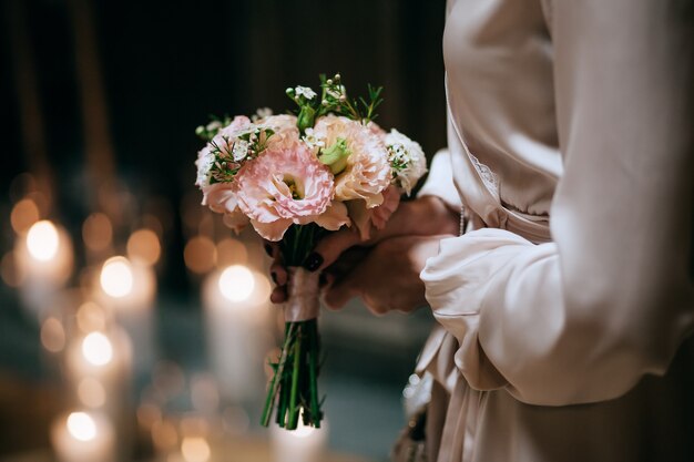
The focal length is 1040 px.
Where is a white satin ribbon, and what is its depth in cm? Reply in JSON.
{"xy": [302, 296], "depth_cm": 73.4}
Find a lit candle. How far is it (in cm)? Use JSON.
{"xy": [237, 329], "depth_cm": 136.2}
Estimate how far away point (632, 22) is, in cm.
52.0
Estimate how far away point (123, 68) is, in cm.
182.5
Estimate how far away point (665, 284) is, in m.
0.54
